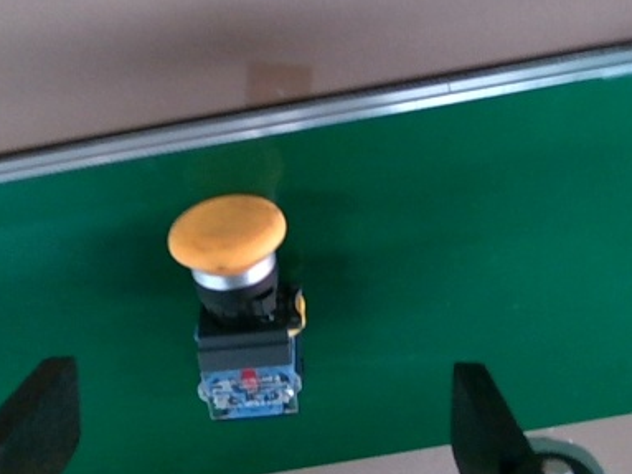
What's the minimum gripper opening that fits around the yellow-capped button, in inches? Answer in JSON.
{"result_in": 1.5}
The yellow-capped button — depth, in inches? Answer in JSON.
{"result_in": 8.3}
